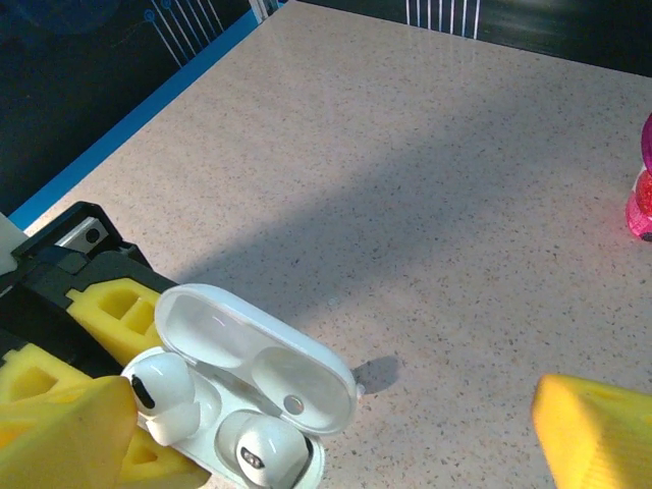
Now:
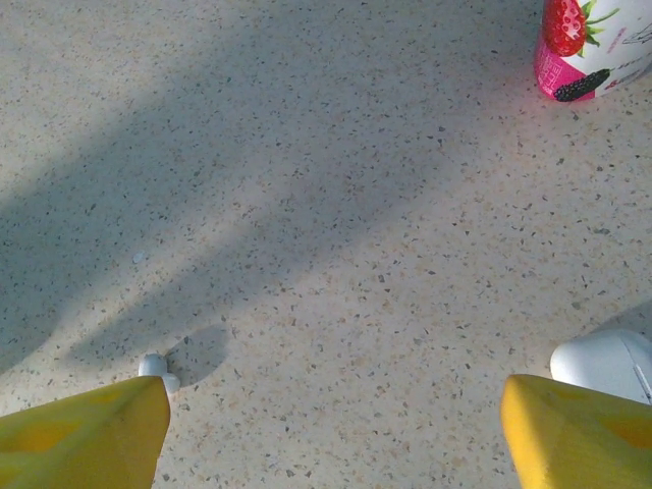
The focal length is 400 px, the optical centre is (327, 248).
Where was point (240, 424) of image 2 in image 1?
[408, 424]
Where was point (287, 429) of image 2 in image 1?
[442, 433]
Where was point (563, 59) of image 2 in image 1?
[649, 218]
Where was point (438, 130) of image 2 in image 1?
[554, 247]
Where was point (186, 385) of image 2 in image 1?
[369, 393]
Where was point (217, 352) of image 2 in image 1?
[391, 375]
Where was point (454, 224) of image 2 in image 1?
[564, 313]
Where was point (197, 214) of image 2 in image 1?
[376, 278]
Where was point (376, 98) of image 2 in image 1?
[508, 217]
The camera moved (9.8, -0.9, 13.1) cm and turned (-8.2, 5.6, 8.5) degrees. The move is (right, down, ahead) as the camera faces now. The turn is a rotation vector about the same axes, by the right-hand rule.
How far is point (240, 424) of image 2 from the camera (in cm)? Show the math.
Same point in image 1: (408, 424)
Lens distortion: small
With the camera's turn undone = (408, 424) rotated by (8.2, -5.6, -8.5) degrees = (384, 347)
Shift in x = 384 − 240 = 144 px
Pixels from centre = 384 − 327 = 57 px
Depth = (focal length × move right − pixels from centre × move ahead) / shift = (400 × 9.8 − 57 × 13.1) / 144 = (3920 − 746.7) / 144 = 3173.3 / 144 = 22.0 cm
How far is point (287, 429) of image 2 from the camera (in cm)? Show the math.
Same point in image 1: (442, 433)
Lens distortion: small
With the camera's turn undone = (442, 433) rotated by (8.2, -5.6, -8.5) degrees = (416, 350)
Shift in x = 416 − 287 = 129 px
Pixels from centre = 416 − 327 = 89 px
Depth = (focal length × move right − pixels from centre × move ahead) / shift = (400 × 9.8 − 89 × 13.1) / 129 = (3920 − 1165.9) / 129 = 2754.1 / 129 = 21.3 cm
